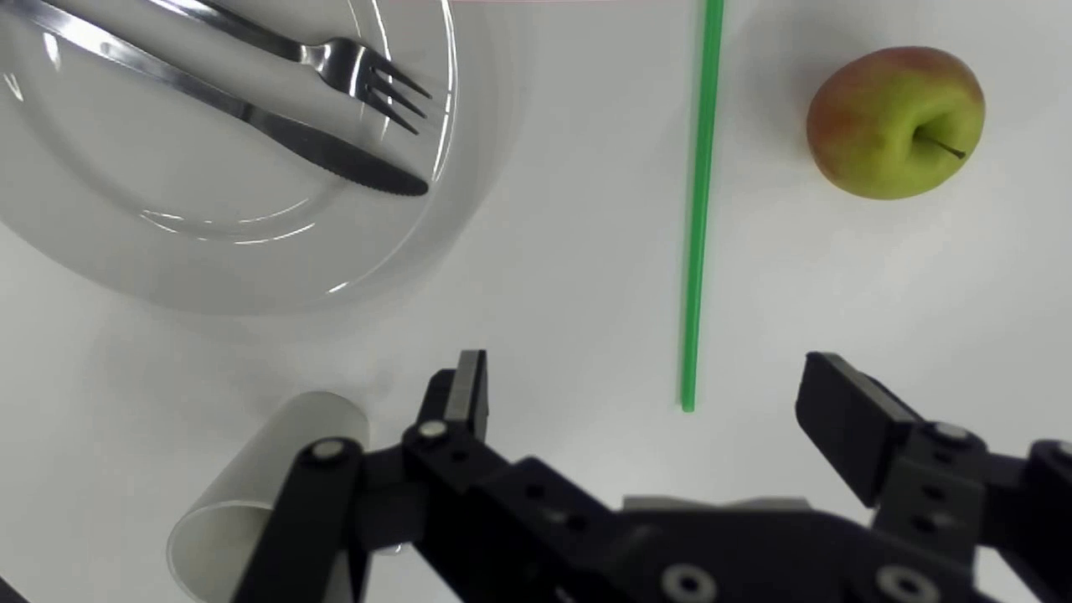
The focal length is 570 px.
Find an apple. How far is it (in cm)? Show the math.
Position in the image: (896, 126)
Edge pixels: (867, 54), (926, 192)
Apparent span = √((926 − 867)² + (192 − 54)²) = 150 px
Real span ≈ 6.6 cm
Distance from the camera = focal length × real span ÷ apparent span = 570 × 6.6 ÷ 150 = 25.1 cm
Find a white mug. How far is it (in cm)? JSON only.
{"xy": [268, 463], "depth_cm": 29.4}
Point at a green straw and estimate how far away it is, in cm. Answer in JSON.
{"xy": [700, 184], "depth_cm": 31.1}
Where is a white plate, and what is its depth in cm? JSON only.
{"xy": [210, 288], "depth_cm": 31.2}
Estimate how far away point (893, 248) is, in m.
0.330
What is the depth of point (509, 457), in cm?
39.2
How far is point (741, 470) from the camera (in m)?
0.401
